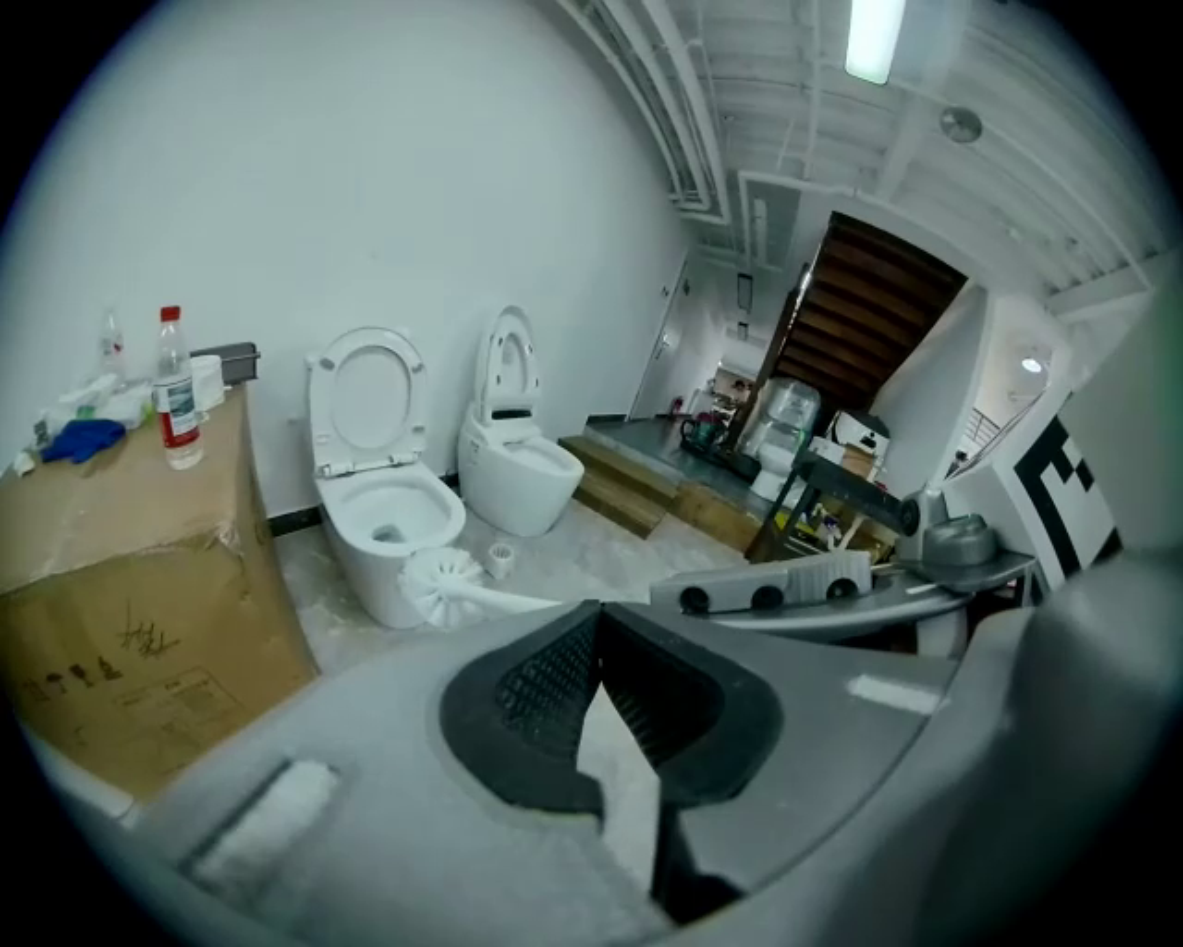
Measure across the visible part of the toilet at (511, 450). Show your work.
Physical size ≈ 84.1 cm
Edge pixels: (477, 360), (542, 533)
Size in the image = √((542 − 477)² + (533 − 360)²) = 185 px
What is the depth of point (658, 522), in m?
1.73
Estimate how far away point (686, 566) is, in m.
1.48
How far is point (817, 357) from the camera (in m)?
2.62
